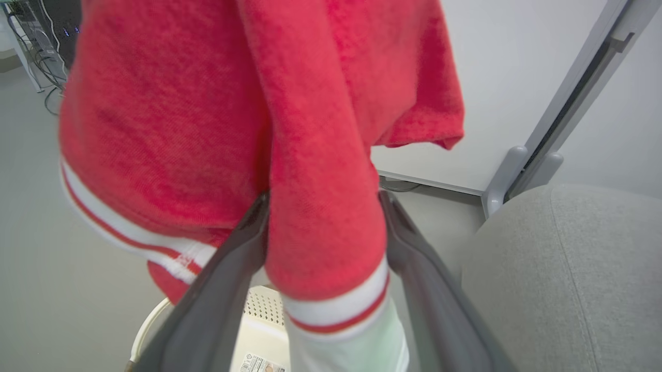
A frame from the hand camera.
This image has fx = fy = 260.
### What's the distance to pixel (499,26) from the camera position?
18.0 inches

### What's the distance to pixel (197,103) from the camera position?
3.2 inches

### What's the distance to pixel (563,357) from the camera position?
8.4 inches

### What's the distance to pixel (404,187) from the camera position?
32.5 inches

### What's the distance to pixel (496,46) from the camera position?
18.9 inches

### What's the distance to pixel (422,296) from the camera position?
2.5 inches

